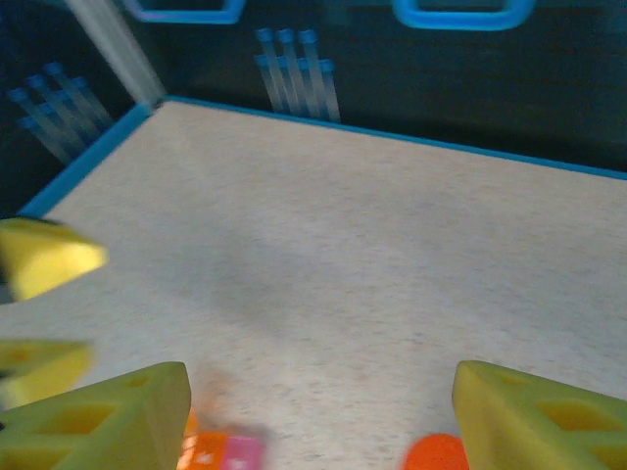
The point at <236, 85> is at a depth of 657 mm.
The scene depth at the point at <43, 264> is 247 mm.
Of the point at <49, 378> and the point at <445, 389>, the one farther from the camera is the point at <445, 389>.
The depth of the point at <527, 136> is 464 mm.
The direct distance between the point at <445, 389> and the point at <43, 264> works out to 323 mm.
Of the point at <105, 138> and the point at <543, 322>, nearest the camera position is the point at <543, 322>.
